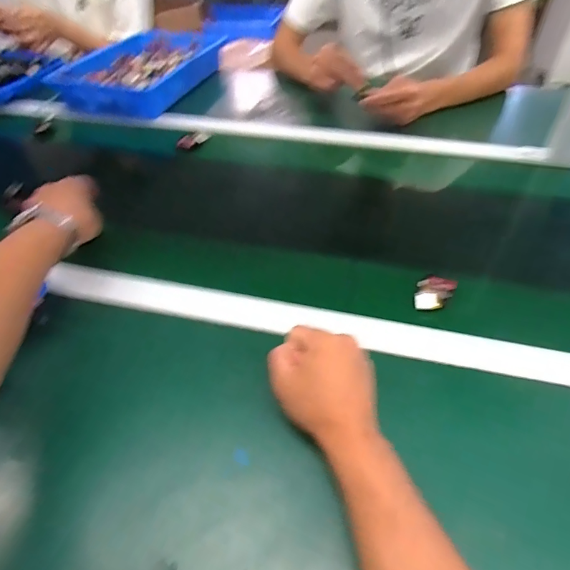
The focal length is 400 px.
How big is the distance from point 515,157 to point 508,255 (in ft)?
0.655

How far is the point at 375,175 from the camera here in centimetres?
116.1

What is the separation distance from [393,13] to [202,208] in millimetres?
687

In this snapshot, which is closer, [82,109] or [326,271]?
[82,109]

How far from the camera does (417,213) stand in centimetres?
120.1

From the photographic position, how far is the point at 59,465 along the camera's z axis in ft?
1.366

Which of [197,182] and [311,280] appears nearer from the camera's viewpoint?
[197,182]

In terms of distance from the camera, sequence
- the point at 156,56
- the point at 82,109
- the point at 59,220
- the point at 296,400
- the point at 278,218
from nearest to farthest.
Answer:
the point at 296,400, the point at 59,220, the point at 82,109, the point at 156,56, the point at 278,218

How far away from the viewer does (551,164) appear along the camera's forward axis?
672 millimetres

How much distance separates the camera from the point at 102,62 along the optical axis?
896 millimetres

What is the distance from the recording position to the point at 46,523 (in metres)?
0.415

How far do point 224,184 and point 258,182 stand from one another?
0.105 meters

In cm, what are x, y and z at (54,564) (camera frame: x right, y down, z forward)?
(-24.0, 29.1, 41.5)

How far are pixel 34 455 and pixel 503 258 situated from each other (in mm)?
832

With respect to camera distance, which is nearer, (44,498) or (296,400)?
(296,400)

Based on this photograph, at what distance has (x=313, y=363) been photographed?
33.4 cm

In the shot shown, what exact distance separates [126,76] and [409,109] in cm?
59.0

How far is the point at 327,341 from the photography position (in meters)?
0.339

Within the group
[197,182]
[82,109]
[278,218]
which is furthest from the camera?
[278,218]

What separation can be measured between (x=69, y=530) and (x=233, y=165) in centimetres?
99.7

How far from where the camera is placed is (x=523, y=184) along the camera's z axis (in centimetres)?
74.6

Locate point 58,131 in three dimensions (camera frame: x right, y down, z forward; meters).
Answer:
(-0.445, -0.302, 0.793)

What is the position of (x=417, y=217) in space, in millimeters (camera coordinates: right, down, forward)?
(394, -201, 1208)
